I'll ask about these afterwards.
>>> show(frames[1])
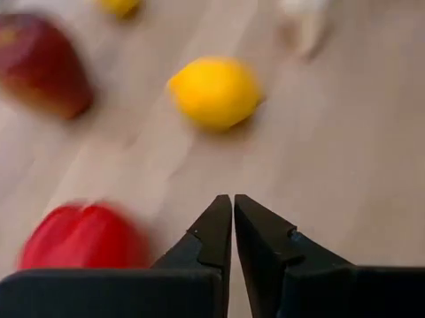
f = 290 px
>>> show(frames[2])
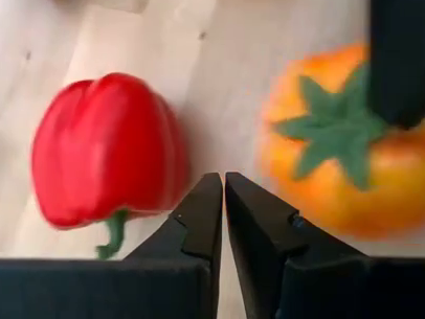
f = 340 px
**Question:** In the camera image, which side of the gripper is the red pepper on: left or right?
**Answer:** left

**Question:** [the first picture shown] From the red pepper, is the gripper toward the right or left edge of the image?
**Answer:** right

